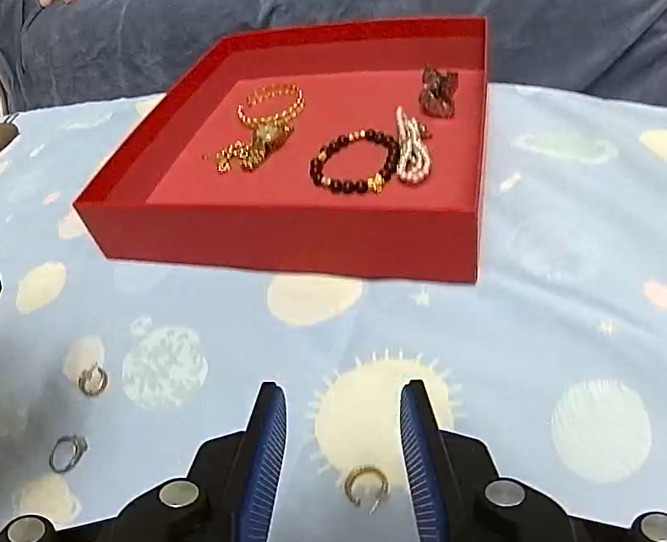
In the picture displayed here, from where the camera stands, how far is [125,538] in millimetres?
66

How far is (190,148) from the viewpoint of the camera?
0.40 metres

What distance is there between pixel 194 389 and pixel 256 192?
0.486 feet

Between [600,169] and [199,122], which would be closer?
[600,169]

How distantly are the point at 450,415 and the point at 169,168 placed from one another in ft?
0.94

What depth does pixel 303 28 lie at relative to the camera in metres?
0.42

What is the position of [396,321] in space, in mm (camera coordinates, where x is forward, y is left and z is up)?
(251, -30, -25)

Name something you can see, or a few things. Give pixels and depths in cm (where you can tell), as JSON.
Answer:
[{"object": "silver ring", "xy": [67, 453]}, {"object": "red tray", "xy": [290, 240], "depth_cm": 26.5}, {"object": "dark bead bracelet", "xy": [354, 164]}, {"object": "gold hoop", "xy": [94, 381]}]

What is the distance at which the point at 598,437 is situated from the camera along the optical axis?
189 mm

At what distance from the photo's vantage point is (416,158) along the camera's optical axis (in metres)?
0.32

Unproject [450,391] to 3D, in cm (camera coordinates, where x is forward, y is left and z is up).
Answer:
(22.0, -5.1, -5.3)

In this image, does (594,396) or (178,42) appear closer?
(594,396)

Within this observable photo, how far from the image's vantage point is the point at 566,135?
32.2 cm

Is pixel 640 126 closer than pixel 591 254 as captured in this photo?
No

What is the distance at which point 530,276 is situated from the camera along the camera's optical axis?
25.0 centimetres

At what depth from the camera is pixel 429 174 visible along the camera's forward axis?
32.1 cm

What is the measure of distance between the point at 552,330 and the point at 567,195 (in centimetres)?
9.8

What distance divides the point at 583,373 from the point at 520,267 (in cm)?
6.7
